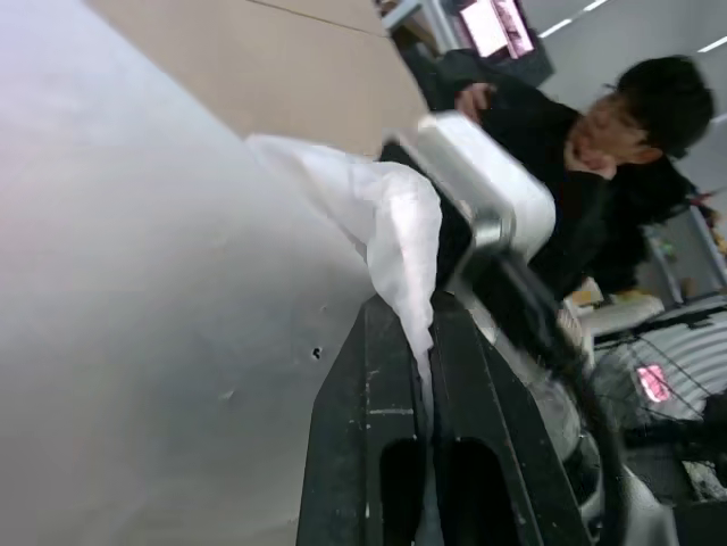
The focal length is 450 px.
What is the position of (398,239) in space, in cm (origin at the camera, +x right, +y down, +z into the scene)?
(0.6, -0.6, 8.2)

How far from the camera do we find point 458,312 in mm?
75

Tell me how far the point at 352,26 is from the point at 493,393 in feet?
1.650

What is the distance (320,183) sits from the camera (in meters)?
0.109

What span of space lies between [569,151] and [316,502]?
3.354 feet

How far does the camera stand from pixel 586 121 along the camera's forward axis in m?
0.923

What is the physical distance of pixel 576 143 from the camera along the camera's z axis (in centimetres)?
92.9

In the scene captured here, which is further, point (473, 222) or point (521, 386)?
point (473, 222)

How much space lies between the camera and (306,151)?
0.380ft

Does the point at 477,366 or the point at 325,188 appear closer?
the point at 477,366

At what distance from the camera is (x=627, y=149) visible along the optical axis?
0.913m

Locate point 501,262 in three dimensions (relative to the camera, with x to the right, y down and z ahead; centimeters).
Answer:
(3.8, -0.3, 12.1)

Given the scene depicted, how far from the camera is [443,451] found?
60 millimetres

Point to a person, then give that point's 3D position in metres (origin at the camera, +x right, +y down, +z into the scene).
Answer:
(613,147), at (0.518, -0.261, 0.915)

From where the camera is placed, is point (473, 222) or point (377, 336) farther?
point (473, 222)

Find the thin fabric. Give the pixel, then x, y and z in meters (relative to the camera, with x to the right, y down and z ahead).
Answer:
[379,215], at (0.003, -0.012, 0.090)

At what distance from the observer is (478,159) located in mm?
123

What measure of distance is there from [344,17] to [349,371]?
0.491 metres

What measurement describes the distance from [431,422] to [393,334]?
0.014 meters
